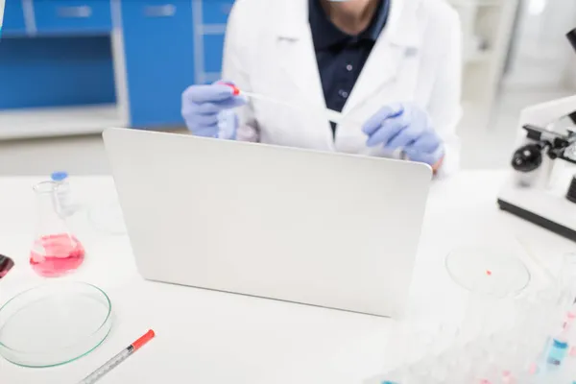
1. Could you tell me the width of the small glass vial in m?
0.022 m
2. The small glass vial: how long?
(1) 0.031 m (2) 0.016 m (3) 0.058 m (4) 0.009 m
3
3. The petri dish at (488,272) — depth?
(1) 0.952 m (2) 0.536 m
1
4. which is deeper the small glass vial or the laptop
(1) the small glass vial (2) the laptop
1
